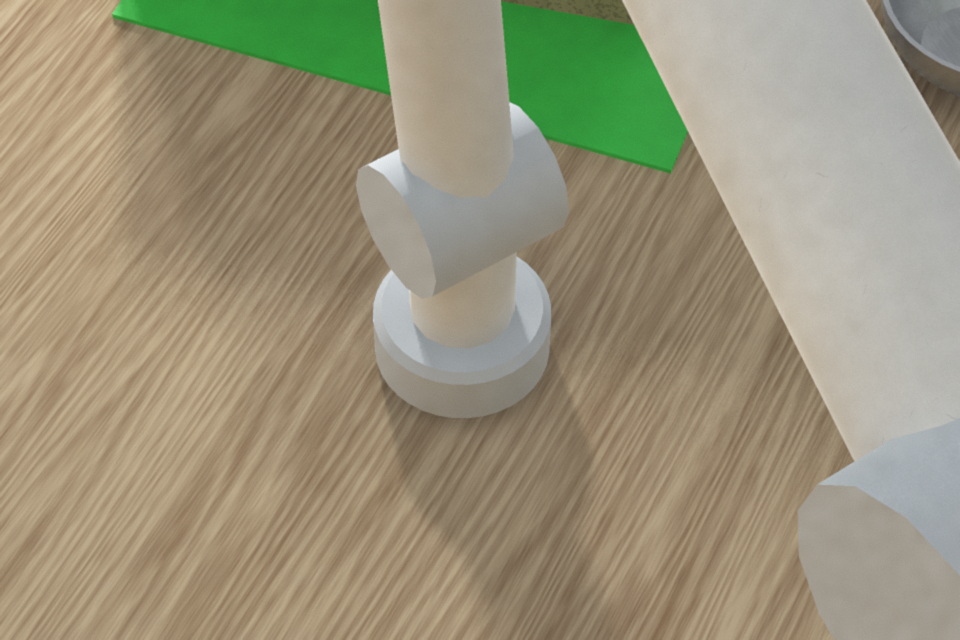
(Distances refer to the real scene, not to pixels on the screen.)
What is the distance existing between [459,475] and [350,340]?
0.299 ft

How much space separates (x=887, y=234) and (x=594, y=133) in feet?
2.060

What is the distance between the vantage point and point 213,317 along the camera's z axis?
95.7 centimetres

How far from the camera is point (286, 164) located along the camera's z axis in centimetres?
101.4

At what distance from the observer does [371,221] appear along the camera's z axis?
865 millimetres

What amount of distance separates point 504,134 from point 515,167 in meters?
0.021

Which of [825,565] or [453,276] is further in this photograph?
[453,276]

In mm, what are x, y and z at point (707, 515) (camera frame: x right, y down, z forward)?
(101, 87, 893)

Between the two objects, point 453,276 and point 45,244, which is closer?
point 453,276

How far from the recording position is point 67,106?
1036 mm

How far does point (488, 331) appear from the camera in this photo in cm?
89.9

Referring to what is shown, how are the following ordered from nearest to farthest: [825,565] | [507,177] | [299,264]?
[825,565] < [507,177] < [299,264]

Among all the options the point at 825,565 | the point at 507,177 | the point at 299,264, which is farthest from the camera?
the point at 299,264

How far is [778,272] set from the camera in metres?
0.418

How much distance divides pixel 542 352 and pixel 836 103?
19.91 inches

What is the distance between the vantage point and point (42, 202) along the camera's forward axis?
0.998 meters

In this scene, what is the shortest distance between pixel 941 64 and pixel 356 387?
333 mm

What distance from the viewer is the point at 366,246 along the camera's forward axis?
98.3 centimetres

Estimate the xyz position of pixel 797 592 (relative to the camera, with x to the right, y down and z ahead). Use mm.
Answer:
(138, 118, 871)

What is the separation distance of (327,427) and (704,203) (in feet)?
0.741

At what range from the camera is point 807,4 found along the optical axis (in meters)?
0.429

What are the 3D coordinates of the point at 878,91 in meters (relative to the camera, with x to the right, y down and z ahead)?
(0.083, -0.048, 0.419)
